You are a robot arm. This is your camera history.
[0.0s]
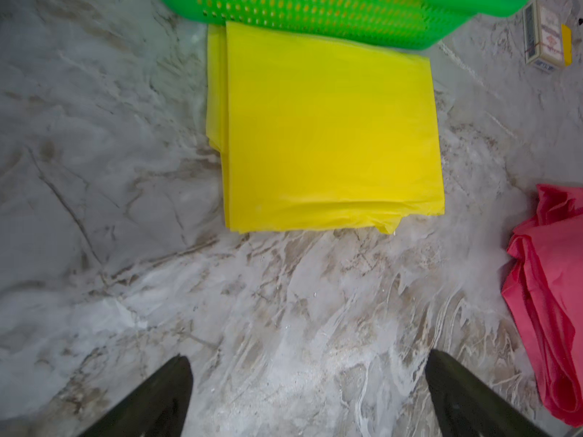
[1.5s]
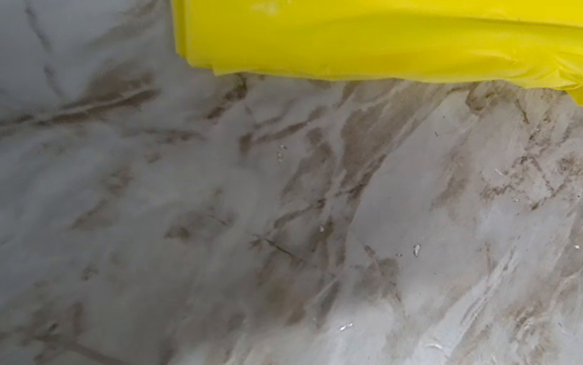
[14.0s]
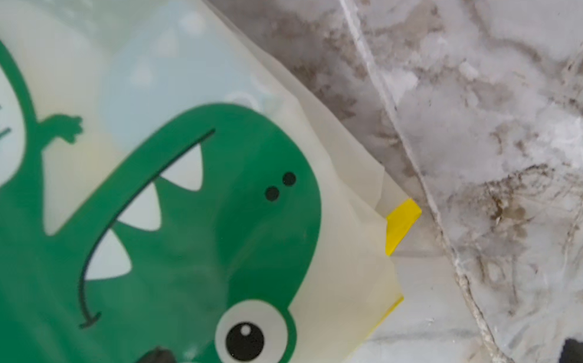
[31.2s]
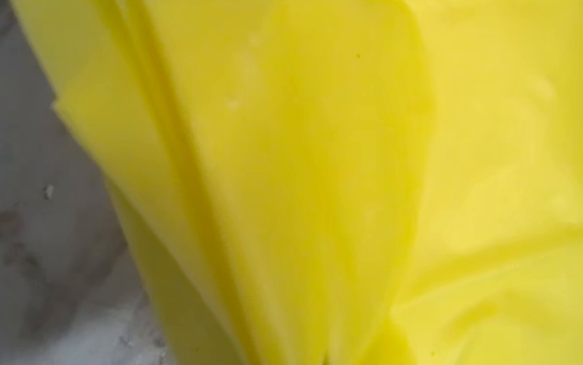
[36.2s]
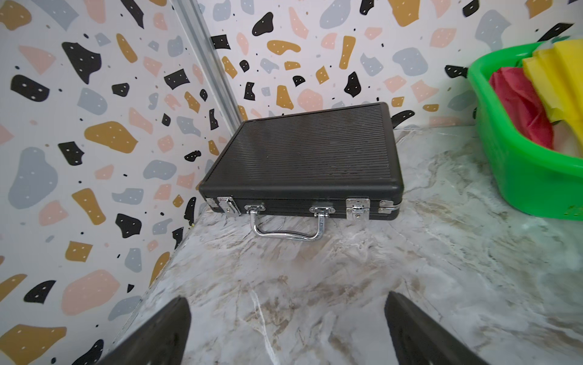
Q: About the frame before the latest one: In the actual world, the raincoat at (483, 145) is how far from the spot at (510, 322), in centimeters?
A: 5.2
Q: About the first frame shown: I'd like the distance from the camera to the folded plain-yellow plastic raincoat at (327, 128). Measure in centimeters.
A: 23.1
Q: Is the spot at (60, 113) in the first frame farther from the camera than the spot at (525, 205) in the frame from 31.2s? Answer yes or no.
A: yes
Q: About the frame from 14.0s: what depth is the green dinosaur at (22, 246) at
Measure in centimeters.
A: 15.4
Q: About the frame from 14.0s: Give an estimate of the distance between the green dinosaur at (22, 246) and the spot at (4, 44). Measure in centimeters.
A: 6.6
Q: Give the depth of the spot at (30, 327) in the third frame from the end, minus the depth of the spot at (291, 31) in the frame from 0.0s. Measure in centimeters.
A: -7.7
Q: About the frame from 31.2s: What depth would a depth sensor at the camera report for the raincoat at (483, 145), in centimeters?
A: 13.4
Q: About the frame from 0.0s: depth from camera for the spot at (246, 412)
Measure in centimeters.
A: 20.0
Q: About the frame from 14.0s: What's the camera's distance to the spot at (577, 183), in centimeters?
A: 18.4
